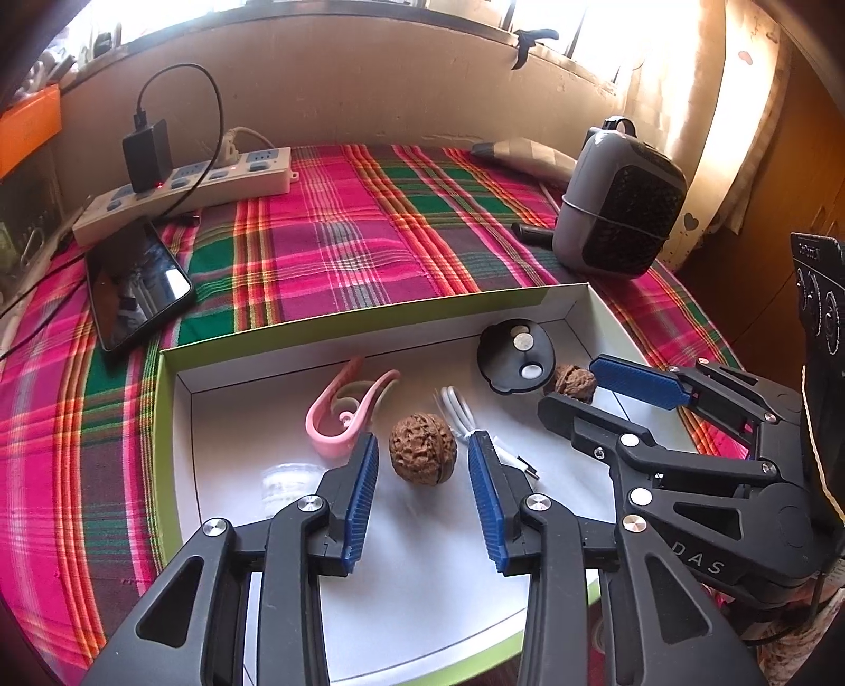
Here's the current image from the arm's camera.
* **the black disc at (515, 356) breadth (millimetres):** 41
* **the pink clip at (344, 412) range from camera (millimetres):** 136
* **the black disc at (515, 356) vs the white power strip at (237, 189) farther:** white power strip
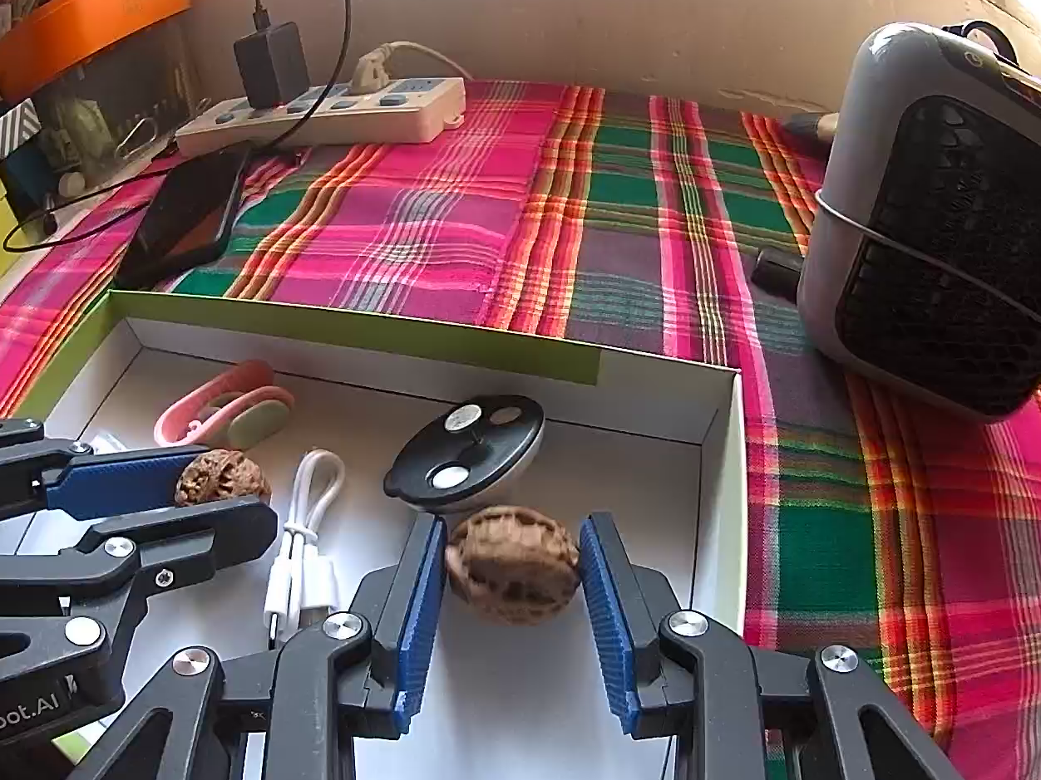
* **the remote at (466, 453) breadth (millimetres):** 42
* **the remote at (466, 453) range from camera (millimetres):** 127
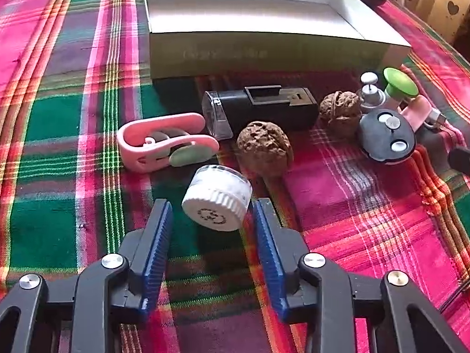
* **the white jar at (218, 204) breadth (millimetres):** 26
* **the white jar at (218, 204) range from camera (millimetres):** 108
